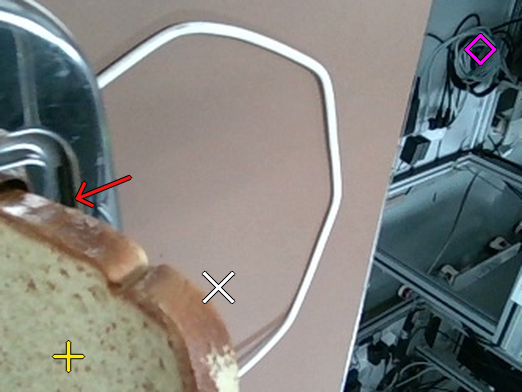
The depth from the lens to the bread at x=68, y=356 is 161 mm.
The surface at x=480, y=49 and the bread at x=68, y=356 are 1919 mm apart.
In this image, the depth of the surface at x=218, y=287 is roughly 559 mm.
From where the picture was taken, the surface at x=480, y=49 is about 1882 mm away.
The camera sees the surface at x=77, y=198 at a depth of 204 mm.
